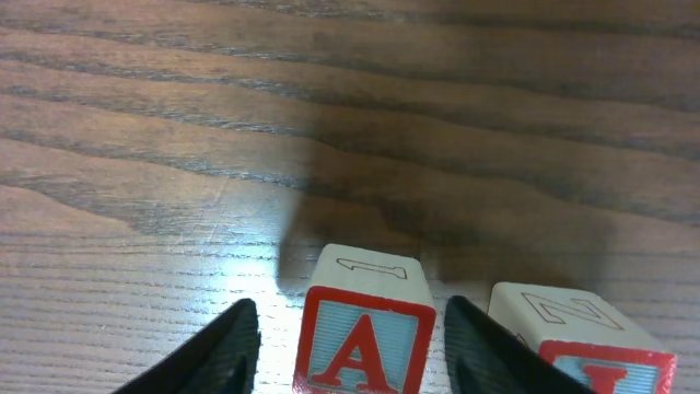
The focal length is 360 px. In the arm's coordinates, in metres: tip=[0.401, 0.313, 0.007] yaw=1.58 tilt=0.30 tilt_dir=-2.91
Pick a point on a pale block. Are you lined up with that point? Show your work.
Pale block: pixel (570, 326)
Where the gripper would land: (345, 325)
Gap right in the picture: about 0.054 m
Gap up in the picture: about 0.006 m
Picture right, in the arm's axes = (cos(yaw), sin(yaw)) = (cos(1.58), sin(1.58)) = (-0.009, 1.000)
Picture up, in the arm's axes = (-sin(yaw), cos(yaw)) = (-1.000, -0.009)
Move = gap right * picture right + gap up * picture up = 0.054 * (-0.009, 1.000) + 0.006 * (-1.000, -0.009) = (-0.006, 0.054) m
New position = tip + move = (0.401, 0.313) + (-0.006, 0.054) = (0.395, 0.367) m
Length of the move = sqrt((-0.006)^2 + 0.054^2) = 0.054 m
Lined up (within 0.02 m)? 0.054 >= 0.02, so no
